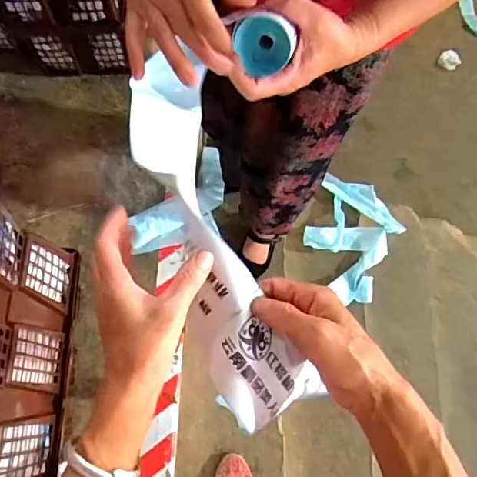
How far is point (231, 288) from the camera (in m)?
0.378
